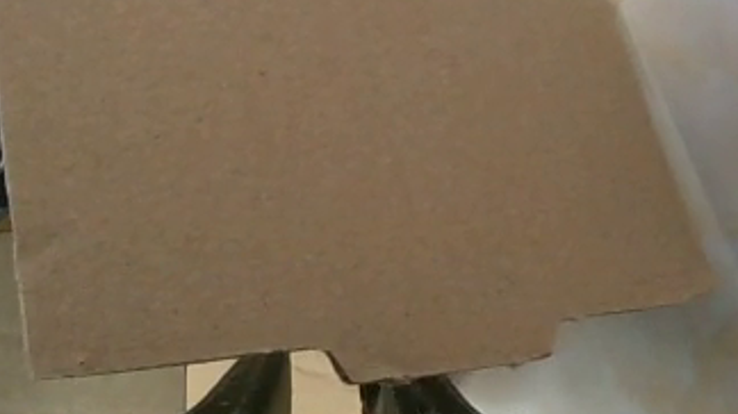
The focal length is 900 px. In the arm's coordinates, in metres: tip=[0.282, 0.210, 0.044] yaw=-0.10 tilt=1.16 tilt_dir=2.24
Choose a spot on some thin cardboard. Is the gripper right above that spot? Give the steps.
Thin cardboard: at (397, 174)
Going straight down, the gripper lands at: (337, 349)
Gap right in the image ≈ 0.039 m
Gap up in the image ≈ 0.033 m
Image right, in the arm's axes = (cos(yaw), sin(yaw)) = (cos(-0.10), sin(-0.10)) = (0.995, -0.100)
Image up, in the arm's axes = (-sin(yaw), cos(yaw)) = (0.100, 0.995)
Move = gap right × image right + gap up × image up = 0.039 × (0.995, -0.100) + 0.033 × (0.100, 0.995) = (0.042, 0.029) m
Target = tip + move = (0.282, 0.210) + (0.042, 0.029) = (0.324, 0.239) m
Distance to move = √(0.042² + 0.029²) = 0.051 m
Lined up (within 0.02 m)? 0.051 ≥ 0.02, so no
